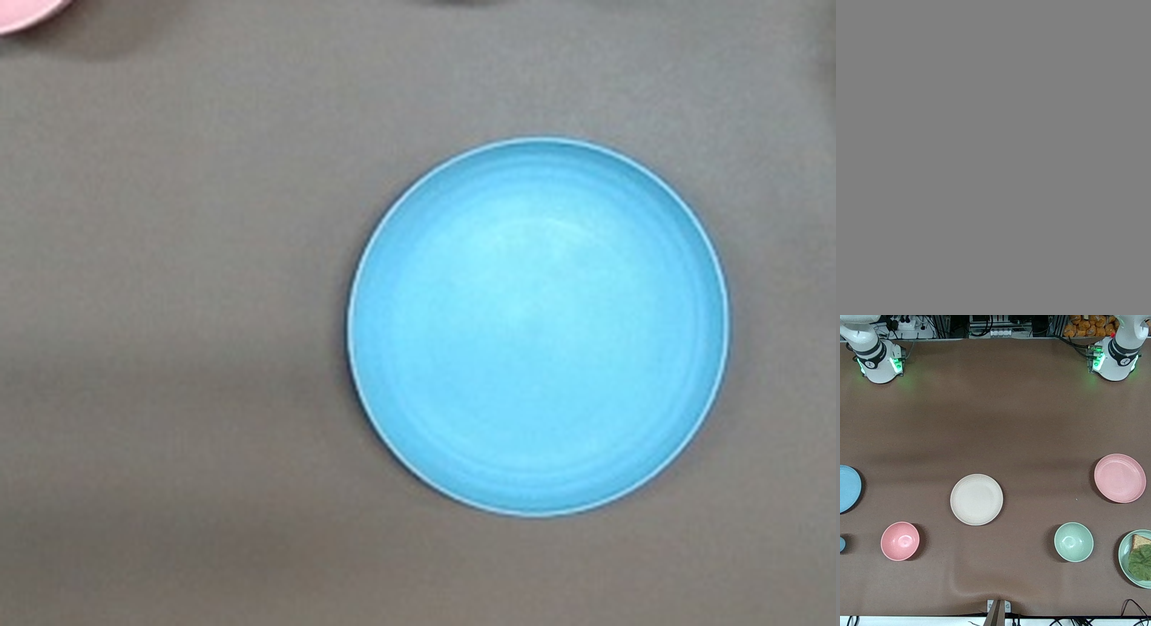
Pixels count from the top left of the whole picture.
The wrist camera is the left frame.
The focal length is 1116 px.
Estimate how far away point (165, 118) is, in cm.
58.7
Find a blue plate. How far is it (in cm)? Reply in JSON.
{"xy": [538, 326], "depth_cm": 60.2}
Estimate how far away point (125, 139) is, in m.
0.589
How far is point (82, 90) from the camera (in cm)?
58.5
